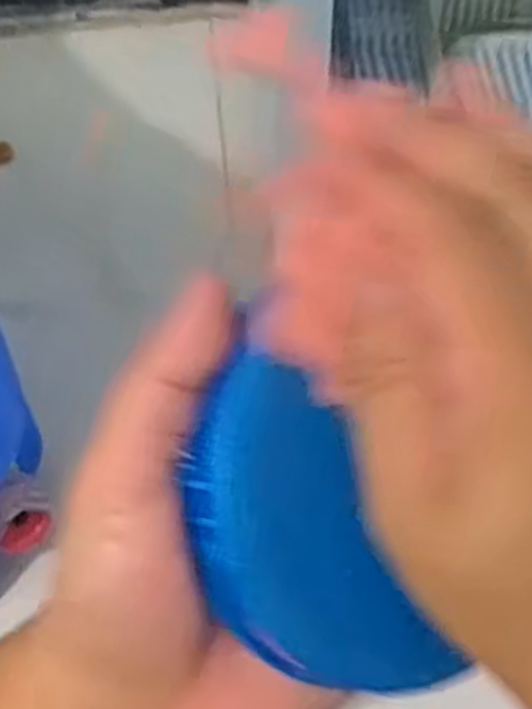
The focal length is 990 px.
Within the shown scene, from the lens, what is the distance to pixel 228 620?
0.864ft

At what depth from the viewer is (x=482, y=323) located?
0.738ft

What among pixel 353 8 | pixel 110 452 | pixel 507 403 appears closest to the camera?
pixel 507 403

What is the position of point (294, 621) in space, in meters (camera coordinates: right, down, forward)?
(0.008, 0.071, 0.258)

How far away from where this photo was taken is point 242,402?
256 millimetres

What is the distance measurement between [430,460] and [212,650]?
88 mm

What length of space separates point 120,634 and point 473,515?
0.098m

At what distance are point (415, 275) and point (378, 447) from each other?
0.137 feet

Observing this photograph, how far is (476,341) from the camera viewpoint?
0.226 metres

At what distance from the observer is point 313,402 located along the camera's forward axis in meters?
0.249

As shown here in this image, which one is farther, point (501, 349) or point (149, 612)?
point (149, 612)

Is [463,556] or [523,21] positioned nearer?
[463,556]

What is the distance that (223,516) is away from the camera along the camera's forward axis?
0.846ft

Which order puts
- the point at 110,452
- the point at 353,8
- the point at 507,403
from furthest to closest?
1. the point at 353,8
2. the point at 110,452
3. the point at 507,403

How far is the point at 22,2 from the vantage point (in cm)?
75.9

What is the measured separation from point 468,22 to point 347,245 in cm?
44.9

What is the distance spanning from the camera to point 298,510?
252 mm

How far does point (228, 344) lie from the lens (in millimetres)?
256

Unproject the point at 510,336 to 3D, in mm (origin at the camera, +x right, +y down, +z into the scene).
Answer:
(54, -4, 222)

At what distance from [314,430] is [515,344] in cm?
5.5

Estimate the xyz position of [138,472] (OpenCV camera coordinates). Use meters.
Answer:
(-0.033, 0.031, 0.254)

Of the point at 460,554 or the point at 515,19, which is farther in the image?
the point at 515,19

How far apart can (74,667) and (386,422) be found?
0.348 feet
